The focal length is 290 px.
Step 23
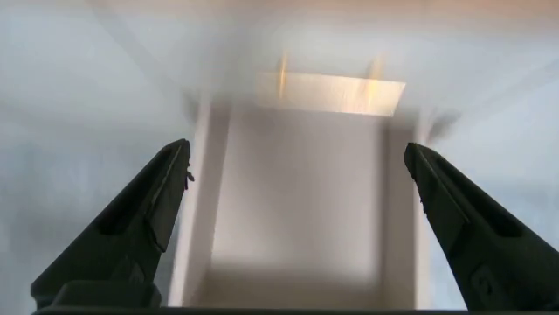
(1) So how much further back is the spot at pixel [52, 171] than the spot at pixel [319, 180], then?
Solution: 17.1in
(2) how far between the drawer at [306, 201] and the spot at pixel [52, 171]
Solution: 37.8in
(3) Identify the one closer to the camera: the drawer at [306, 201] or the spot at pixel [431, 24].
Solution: The spot at pixel [431, 24]
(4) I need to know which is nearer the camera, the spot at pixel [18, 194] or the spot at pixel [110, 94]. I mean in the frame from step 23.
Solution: The spot at pixel [110, 94]
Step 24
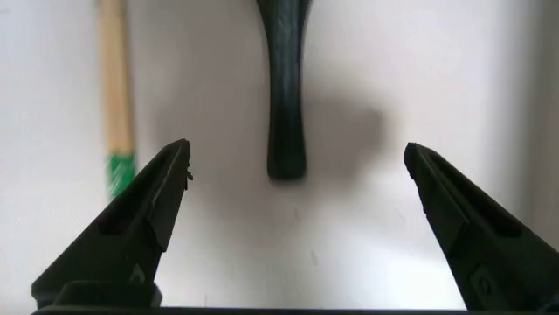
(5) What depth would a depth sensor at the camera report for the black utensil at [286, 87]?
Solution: 6.0in
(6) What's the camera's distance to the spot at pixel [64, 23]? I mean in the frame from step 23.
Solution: 9.9in
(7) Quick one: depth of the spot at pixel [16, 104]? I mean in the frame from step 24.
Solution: 6.1in
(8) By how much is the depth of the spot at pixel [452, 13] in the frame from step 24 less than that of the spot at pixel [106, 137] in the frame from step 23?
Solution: 21.5in
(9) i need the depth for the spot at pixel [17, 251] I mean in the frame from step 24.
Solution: 6.2in
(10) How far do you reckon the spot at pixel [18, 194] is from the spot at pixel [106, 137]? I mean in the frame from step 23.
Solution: 22.7in
